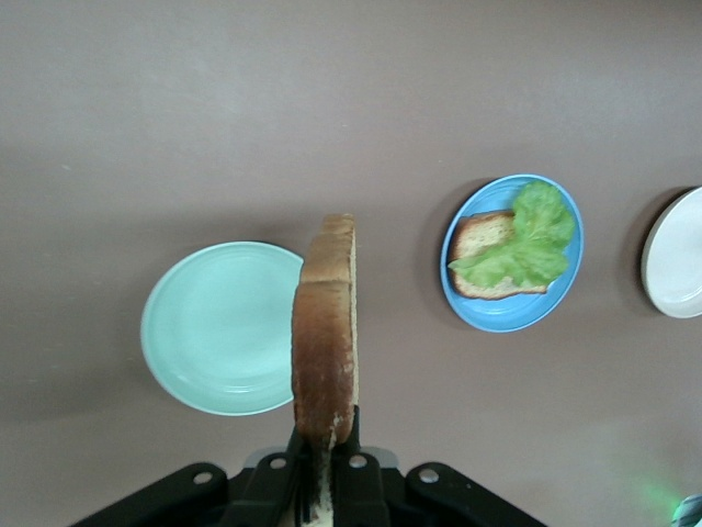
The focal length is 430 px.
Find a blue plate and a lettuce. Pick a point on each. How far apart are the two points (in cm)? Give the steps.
Blue plate: at (510, 313), depth: about 55.2 cm
Lettuce: at (532, 258), depth: about 50.5 cm
Difference across the image: about 7.1 cm
Depth difference = 55.2 - 50.5 = 4.7 cm
Distance = sqrt(difference across the image^2 + depth difference^2) = sqrt(7.1^2 + 4.7^2) = 8.5 cm
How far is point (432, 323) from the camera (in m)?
0.540
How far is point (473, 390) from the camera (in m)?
0.585
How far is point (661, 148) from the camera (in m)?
0.566
